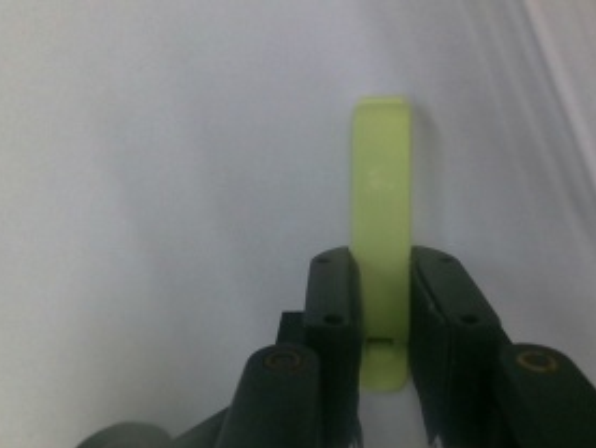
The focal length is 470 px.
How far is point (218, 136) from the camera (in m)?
0.121
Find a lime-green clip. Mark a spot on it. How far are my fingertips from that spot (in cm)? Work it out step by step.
Where the fingertips would meet: at (376, 285), depth ≈ 11.2 cm
Lime-green clip: at (379, 246), depth ≈ 8.8 cm
Ahead = object depth - fingertip depth = 8.8 - 11.2 = -2.4 cm
Right of the fingertips ≈ -0.1 cm
Down from the fingertips ≈ -0.9 cm
Total distance = sqrt(ahead^2 + right^2 + down^2) = sqrt((-2.4)^2 + (-0.1)^2 + (-0.9)^2) = 2.6 cm
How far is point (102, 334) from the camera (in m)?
0.125
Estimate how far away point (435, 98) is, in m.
0.113
